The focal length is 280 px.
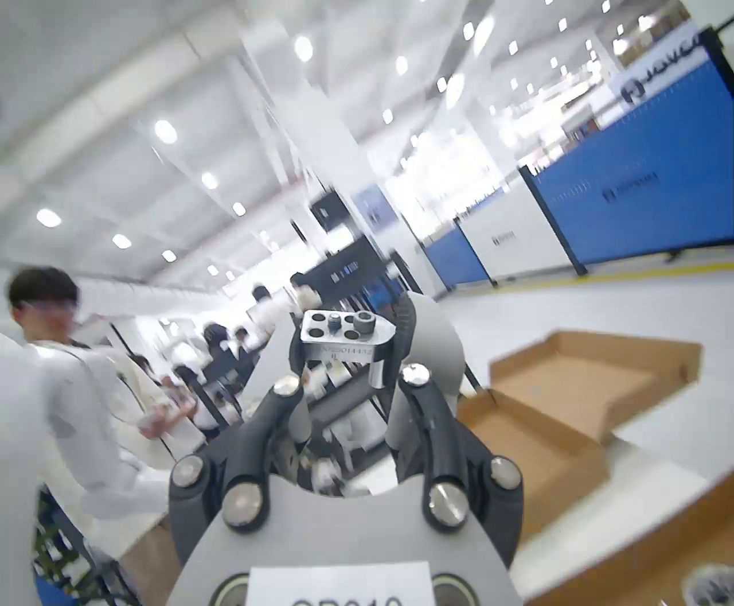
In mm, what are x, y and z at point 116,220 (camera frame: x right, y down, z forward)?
(-3105, -998, 3344)

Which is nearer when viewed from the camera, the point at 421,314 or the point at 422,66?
the point at 421,314

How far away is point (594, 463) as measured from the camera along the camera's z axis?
1.202ft

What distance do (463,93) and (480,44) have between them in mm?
728

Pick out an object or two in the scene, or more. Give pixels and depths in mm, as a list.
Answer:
- flat metal plate (338,337): 115 mm

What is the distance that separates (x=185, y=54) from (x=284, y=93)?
971 mm

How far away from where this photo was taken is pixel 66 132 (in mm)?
2099

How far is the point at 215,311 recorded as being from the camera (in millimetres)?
5561

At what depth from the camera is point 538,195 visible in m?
2.084

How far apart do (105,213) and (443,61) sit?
507.4 centimetres

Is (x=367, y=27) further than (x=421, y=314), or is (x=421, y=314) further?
(x=367, y=27)

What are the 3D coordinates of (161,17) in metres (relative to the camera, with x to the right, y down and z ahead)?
(-1.527, -2.176, 1.874)

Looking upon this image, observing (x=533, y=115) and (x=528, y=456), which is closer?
(x=528, y=456)

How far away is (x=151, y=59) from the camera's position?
2078mm

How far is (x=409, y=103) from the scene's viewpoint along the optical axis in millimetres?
4477

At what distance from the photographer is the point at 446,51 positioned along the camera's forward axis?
3.741 metres

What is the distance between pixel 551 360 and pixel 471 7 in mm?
4709

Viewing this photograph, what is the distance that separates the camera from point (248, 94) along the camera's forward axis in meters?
2.896
